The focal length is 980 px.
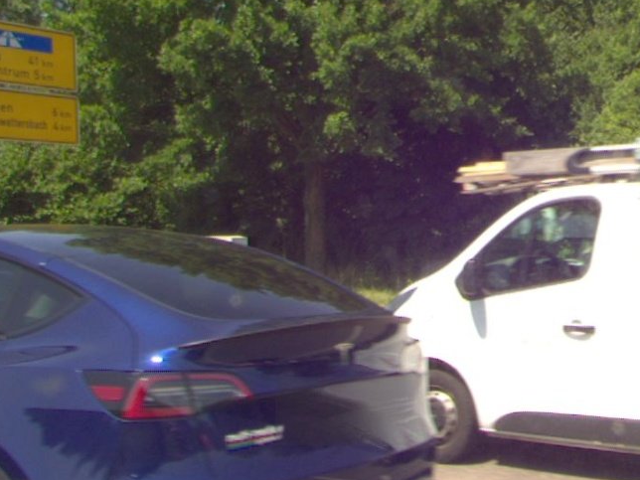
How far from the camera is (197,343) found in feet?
11.7

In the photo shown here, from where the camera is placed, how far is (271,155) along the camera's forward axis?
32.3 m

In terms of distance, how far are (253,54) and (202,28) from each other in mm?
1401

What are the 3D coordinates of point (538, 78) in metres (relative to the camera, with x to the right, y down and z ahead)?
(5.28, -3.80, 23.16)

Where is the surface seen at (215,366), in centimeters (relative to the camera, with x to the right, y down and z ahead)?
(-34, 42, 350)

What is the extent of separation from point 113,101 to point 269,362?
23.1 meters

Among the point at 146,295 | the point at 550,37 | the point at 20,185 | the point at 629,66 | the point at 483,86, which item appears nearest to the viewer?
the point at 146,295

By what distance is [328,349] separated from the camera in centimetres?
370

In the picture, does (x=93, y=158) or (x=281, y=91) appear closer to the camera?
(x=281, y=91)

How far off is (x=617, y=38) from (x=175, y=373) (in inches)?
997

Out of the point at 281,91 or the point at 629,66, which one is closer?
the point at 281,91

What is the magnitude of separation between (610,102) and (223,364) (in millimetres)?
21547

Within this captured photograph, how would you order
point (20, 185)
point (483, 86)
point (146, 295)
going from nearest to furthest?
point (146, 295)
point (483, 86)
point (20, 185)

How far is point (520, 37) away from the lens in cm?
2208

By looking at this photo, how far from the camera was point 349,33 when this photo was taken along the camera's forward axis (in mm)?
20926

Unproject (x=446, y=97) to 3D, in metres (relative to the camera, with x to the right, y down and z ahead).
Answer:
(2.74, -2.95, 20.93)

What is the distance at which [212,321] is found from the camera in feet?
12.0

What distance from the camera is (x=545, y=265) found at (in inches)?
264

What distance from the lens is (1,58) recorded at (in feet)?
70.0

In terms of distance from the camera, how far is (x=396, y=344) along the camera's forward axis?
403 centimetres

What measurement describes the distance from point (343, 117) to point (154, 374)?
1854 cm

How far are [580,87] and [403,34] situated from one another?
6.62 m

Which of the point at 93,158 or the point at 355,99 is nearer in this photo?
the point at 355,99
